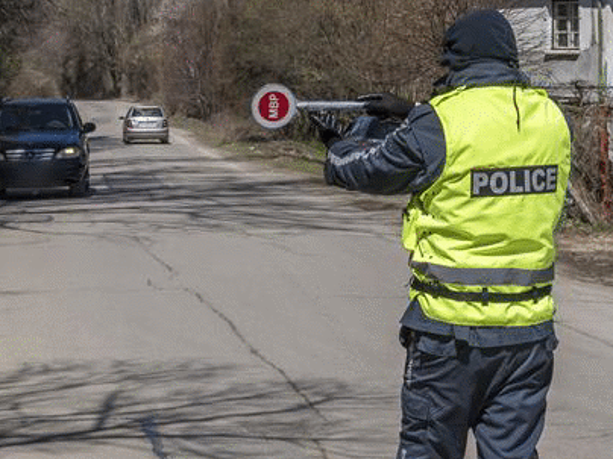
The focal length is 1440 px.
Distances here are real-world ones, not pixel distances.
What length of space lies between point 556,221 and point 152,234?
1411 cm

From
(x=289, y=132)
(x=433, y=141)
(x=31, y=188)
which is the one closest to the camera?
(x=433, y=141)

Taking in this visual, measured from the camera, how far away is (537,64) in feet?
118

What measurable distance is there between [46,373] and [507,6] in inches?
922

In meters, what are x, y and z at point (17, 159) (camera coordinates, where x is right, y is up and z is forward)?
(-4.88, 1.18, 24.23)

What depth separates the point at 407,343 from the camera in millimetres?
4605

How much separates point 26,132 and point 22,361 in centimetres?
1552

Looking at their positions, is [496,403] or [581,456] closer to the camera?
[496,403]

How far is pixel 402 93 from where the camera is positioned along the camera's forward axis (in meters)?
31.4

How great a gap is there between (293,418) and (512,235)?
3.79 m

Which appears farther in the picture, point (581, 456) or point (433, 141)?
point (581, 456)

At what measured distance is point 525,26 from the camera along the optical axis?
117 feet

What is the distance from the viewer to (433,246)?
14.8 feet

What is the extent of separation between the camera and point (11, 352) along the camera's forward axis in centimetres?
1020

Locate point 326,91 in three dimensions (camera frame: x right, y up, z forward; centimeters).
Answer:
(51, 346, 3599)

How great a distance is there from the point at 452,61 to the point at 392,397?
4.35 m

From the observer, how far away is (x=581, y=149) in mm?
18657

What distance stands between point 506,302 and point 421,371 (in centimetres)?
35

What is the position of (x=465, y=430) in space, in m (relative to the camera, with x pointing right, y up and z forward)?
(0.50, -0.63, 4.52)

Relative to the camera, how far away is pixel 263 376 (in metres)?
9.32

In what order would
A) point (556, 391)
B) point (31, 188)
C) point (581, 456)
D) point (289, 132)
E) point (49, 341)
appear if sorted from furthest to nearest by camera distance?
point (289, 132) > point (31, 188) > point (49, 341) > point (556, 391) > point (581, 456)

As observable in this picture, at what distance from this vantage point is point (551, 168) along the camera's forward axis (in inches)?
181

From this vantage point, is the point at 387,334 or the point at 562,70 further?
the point at 562,70
